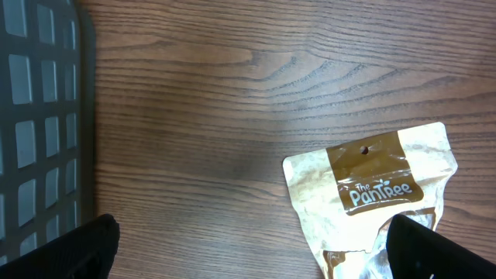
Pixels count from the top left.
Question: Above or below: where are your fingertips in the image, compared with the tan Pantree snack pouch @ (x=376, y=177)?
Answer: below

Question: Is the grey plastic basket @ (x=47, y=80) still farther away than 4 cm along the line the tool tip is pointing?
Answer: yes

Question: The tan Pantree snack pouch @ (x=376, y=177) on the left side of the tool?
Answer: no

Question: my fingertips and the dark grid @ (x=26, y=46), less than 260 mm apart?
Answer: yes

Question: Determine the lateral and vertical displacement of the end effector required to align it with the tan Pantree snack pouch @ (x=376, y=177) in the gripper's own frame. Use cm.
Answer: right by 12.7 cm, then down by 7.1 cm

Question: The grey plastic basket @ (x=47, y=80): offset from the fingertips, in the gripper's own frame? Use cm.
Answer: left by 12.7 cm, then up by 3.7 cm, then forward by 8.7 cm

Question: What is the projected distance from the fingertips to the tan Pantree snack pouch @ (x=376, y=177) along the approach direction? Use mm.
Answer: 137 mm

